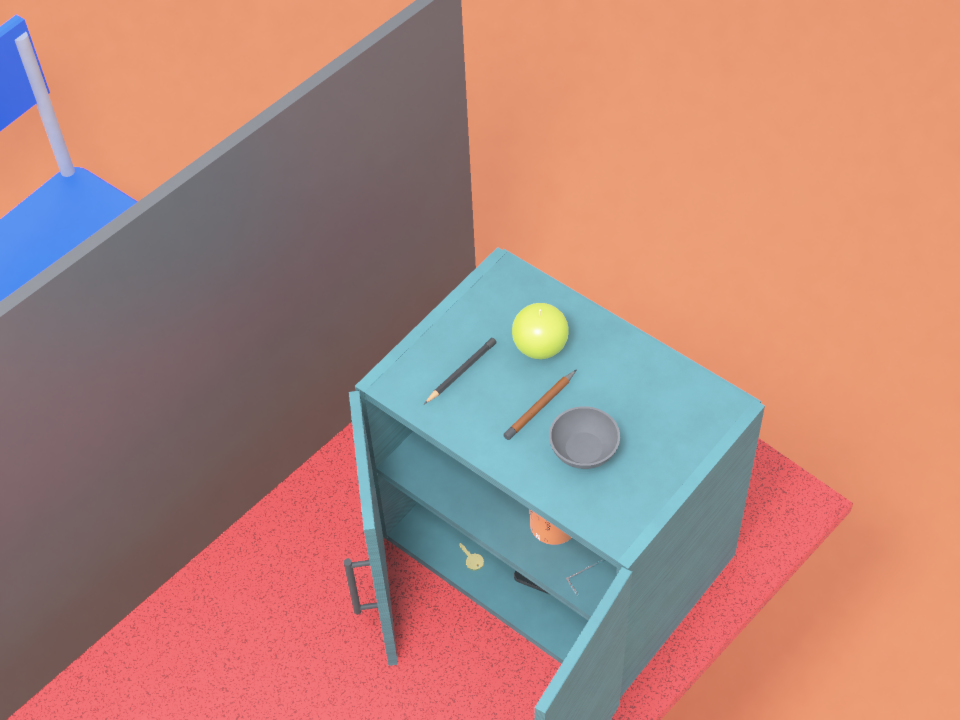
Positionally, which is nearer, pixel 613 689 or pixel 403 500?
pixel 613 689

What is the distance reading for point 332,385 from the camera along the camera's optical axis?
2.657 meters

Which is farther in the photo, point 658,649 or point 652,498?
point 658,649

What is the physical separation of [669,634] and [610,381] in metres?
0.429

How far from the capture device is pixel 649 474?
1.977 m

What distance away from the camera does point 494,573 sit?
232.3 cm

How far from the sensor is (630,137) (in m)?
3.797

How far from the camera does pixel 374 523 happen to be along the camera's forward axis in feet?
6.411

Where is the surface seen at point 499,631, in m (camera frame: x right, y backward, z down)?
(0.028, -2.285, 0.394)

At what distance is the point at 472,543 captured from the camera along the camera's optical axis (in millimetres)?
2354

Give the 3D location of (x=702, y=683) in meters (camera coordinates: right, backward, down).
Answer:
(0.417, -2.955, 0.607)

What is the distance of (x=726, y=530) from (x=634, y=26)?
211.4cm

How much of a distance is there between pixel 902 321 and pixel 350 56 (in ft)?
5.567

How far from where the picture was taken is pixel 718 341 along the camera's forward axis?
11.241 feet

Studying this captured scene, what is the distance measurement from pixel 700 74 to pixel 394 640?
2.132 meters

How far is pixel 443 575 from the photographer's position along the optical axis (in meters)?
2.325
